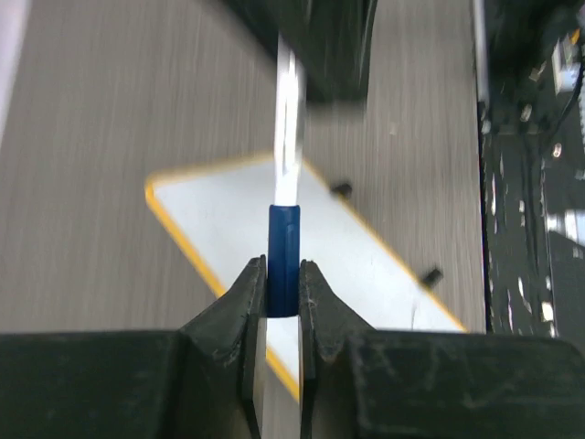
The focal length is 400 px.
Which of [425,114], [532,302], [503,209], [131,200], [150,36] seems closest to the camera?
[532,302]

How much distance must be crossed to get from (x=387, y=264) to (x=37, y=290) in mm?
475

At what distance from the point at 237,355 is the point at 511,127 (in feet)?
1.599

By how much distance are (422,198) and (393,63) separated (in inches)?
7.23

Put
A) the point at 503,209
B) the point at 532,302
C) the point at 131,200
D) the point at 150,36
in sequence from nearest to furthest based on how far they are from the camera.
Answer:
the point at 532,302
the point at 503,209
the point at 131,200
the point at 150,36

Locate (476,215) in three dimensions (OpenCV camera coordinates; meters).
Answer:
(0.208, -0.005, 0.448)

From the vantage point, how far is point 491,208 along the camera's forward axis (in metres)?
0.446

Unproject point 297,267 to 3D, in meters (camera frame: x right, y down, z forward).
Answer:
(0.002, 0.016, 0.135)

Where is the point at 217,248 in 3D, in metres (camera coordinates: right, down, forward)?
(-0.062, 0.023, 0.322)

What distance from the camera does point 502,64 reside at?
18.53 inches

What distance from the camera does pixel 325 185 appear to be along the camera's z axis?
0.471m

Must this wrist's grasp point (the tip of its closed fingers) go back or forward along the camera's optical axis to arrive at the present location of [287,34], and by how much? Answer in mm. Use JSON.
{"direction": "back", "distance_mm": 29}

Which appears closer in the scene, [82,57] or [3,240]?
[3,240]

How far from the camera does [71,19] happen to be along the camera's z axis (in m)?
0.643

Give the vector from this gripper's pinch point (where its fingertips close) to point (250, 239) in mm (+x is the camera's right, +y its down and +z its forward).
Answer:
(-32, -2, 198)

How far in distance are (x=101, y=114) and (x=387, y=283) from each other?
0.479 m

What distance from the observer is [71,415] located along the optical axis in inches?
1.18

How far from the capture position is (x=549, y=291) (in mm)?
416

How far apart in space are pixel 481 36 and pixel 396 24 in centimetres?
10.7

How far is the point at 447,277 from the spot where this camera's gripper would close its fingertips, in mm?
343

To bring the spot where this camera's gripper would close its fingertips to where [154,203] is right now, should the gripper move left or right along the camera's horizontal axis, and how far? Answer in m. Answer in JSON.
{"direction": "left", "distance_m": 0.108}

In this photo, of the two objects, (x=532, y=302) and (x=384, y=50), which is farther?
(x=384, y=50)

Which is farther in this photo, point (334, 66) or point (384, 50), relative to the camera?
point (384, 50)

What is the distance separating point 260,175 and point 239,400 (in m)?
0.360

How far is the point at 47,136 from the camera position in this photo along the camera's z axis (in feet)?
1.965

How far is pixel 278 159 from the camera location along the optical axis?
0.432ft

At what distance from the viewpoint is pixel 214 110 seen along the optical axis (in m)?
0.548
